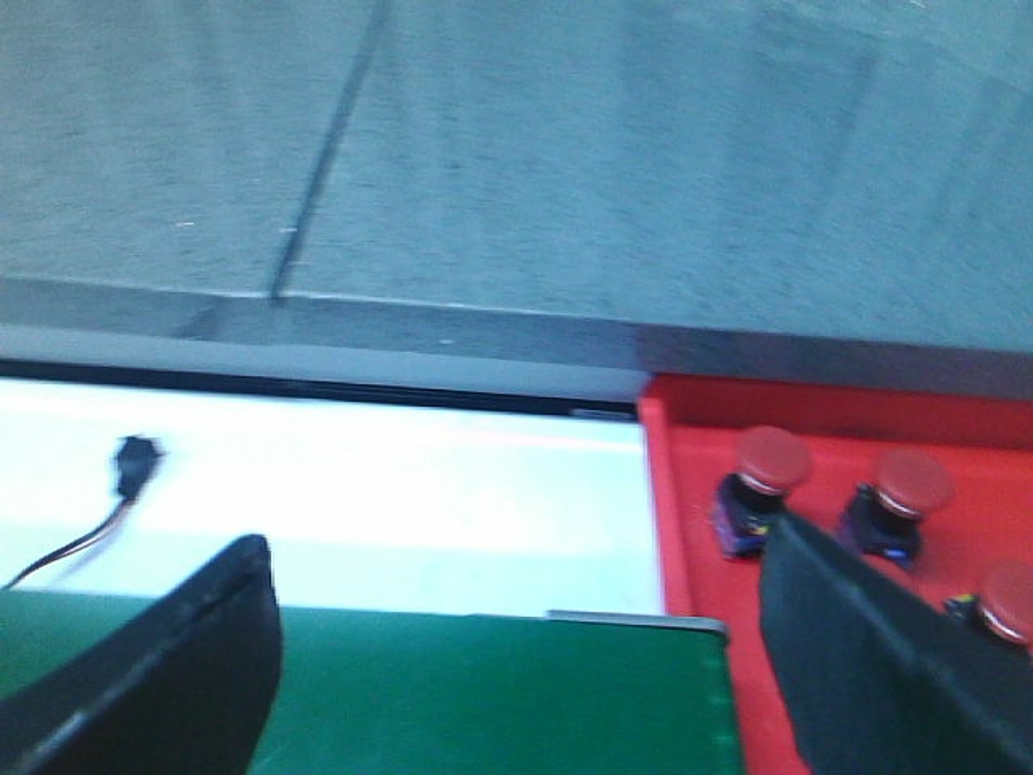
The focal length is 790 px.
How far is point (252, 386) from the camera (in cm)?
51.4
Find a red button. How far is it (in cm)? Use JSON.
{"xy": [772, 456], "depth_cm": 39.8}
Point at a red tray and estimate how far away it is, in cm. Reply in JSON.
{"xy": [694, 415], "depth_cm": 50.0}
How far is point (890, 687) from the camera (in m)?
0.08
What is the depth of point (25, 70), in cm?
60.0
